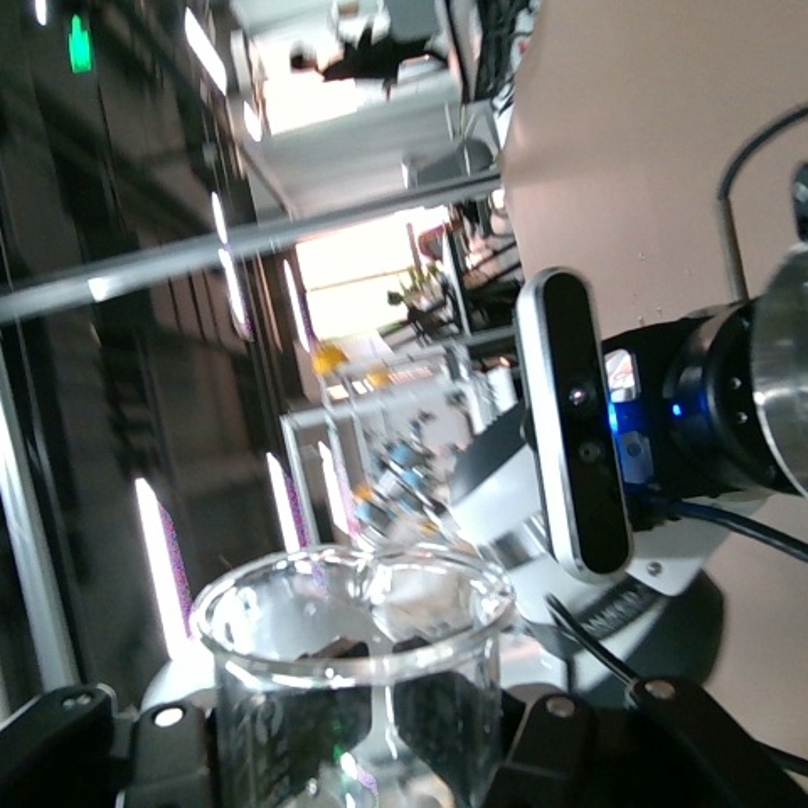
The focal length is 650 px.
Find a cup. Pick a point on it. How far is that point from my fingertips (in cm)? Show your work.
Where the fingertips would meet: pixel (386, 644), depth ≈ 16.4 cm
Cup: pixel (312, 731), depth ≈ 9.8 cm
Forward = object depth - fingertip depth = 9.8 - 16.4 = -6.6 cm
Right of the fingertips ≈ -0.7 cm
Down from the fingertips ≈ -1.1 cm
Distance = sqrt(forward^2 + right^2 + down^2) = sqrt((-6.6)^2 + (-0.7)^2 + (-1.1)^2) = 6.7 cm
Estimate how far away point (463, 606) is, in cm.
12.4
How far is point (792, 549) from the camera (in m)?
0.230
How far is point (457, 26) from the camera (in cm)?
119.8
